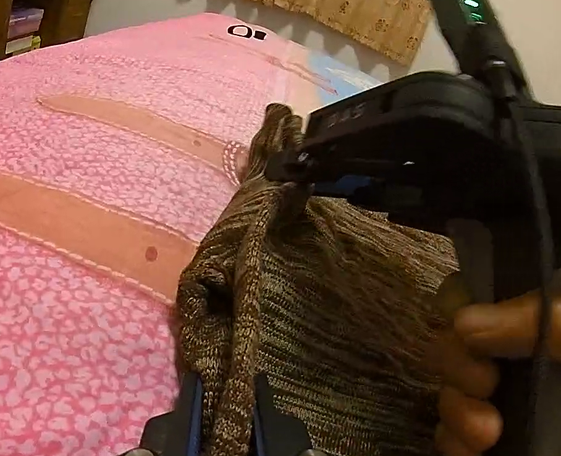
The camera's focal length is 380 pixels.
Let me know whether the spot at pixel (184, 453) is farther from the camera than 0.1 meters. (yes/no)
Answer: No
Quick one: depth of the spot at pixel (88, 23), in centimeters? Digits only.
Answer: 188.5
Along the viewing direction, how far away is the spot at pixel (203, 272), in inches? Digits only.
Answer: 5.2
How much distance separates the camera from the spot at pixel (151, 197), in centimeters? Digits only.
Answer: 17.9
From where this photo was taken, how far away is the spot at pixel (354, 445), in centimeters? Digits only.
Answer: 11.5
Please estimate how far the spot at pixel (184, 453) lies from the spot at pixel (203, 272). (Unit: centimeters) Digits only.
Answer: 7.1
